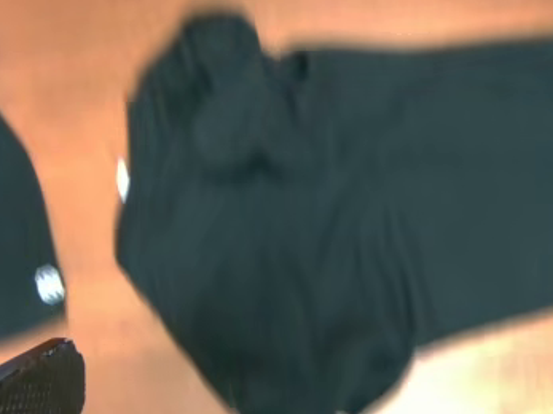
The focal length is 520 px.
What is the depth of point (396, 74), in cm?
54.3
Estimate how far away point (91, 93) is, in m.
0.52
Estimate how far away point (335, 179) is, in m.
0.51
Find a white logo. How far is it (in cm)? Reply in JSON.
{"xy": [47, 277], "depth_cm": 46.6}
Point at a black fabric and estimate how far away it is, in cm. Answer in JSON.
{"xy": [389, 198], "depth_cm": 51.2}
